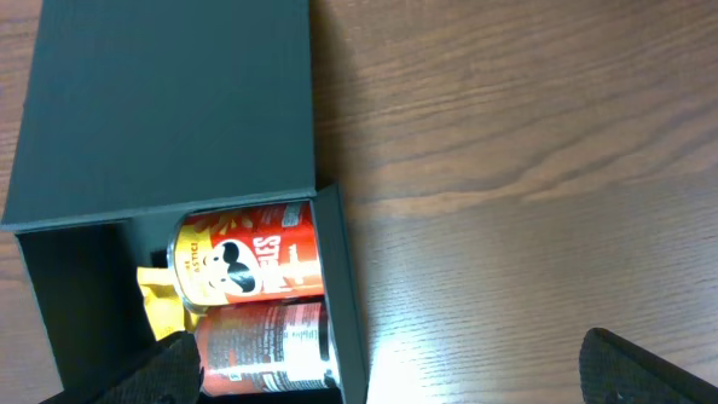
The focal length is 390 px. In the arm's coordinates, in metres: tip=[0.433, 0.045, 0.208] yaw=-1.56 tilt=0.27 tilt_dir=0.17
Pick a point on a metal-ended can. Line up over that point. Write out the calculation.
Metal-ended can: pixel (243, 255)
Going straight down, the gripper lands at: (397, 216)
Error right in the picture: about -0.097 m
Error up in the picture: about -0.016 m
Picture right, in the arm's axes = (cos(yaw), sin(yaw)) = (cos(-1.56), sin(-1.56)) = (0.011, -1.000)
Picture up, in the arm's axes = (-sin(yaw), cos(yaw)) = (1.000, 0.011)
Move = error right * picture right + error up * picture up = -0.097 * (0.011, -1.000) + (-0.016) * (1.000, 0.011) = (-0.017, 0.097) m
Goal = tip + move = (0.433, 0.045) + (-0.017, 0.097) = (0.416, 0.142) m
Length of the move = sqrt((-0.017)^2 + 0.097^2) = 0.098 m
Lined up to begin with (within 0.02 m)? 0.098 >= 0.02, so no
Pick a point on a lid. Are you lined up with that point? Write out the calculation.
Lid: pixel (167, 121)
Going straight down, the gripper lands at: (397, 216)
Error right in the picture: about -0.148 m
Error up in the picture: about 0.069 m
Picture right, in the arm's axes = (cos(yaw), sin(yaw)) = (cos(-1.56), sin(-1.56)) = (0.011, -1.000)
Picture up, in the arm's axes = (-sin(yaw), cos(yaw)) = (1.000, 0.011)
Move = error right * picture right + error up * picture up = -0.148 * (0.011, -1.000) + 0.069 * (1.000, 0.011) = (0.067, 0.149) m
Goal = tip + move = (0.433, 0.045) + (0.067, 0.149) = (0.500, 0.194) m
Length of the move = sqrt(0.067^2 + 0.149^2) = 0.163 m
Lined up (within 0.02 m)? 0.163 >= 0.02, so no
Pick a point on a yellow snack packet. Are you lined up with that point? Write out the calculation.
Yellow snack packet: pixel (171, 319)
Going straight down, the gripper lands at: (397, 216)
Error right in the picture: about -0.175 m
Error up in the picture: about -0.079 m
Picture right, in the arm's axes = (cos(yaw), sin(yaw)) = (cos(-1.56), sin(-1.56)) = (0.011, -1.000)
Picture up, in the arm's axes = (-sin(yaw), cos(yaw)) = (1.000, 0.011)
Move = error right * picture right + error up * picture up = -0.175 * (0.011, -1.000) + (-0.079) * (1.000, 0.011) = (-0.081, 0.174) m
Goal = tip + move = (0.433, 0.045) + (-0.081, 0.174) = (0.352, 0.219) m
Length of the move = sqrt((-0.081)^2 + 0.174^2) = 0.192 m
Lined up (within 0.02 m)? 0.192 >= 0.02, so no
